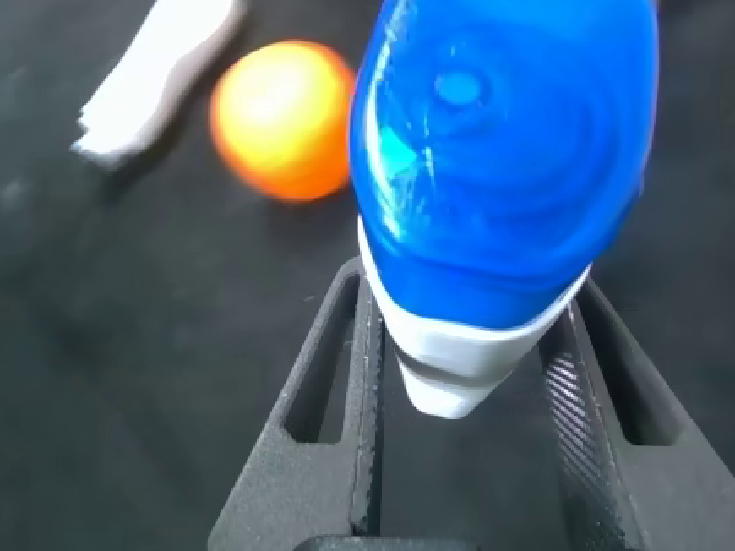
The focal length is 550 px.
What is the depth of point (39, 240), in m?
0.359
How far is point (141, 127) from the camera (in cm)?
33.8
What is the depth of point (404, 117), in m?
0.057
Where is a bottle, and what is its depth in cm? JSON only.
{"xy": [502, 107], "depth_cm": 5.5}
